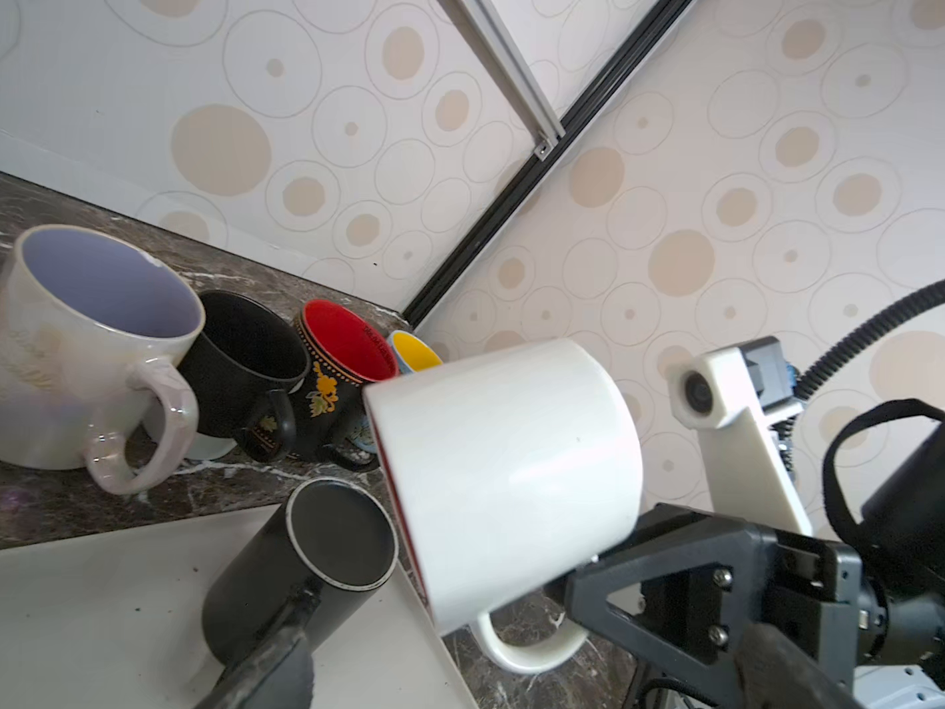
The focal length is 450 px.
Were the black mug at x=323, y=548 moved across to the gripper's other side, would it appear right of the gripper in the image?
yes
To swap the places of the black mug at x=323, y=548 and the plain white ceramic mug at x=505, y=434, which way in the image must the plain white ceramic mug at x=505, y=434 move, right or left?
left
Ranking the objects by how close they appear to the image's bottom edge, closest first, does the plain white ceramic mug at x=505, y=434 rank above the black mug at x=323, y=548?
no
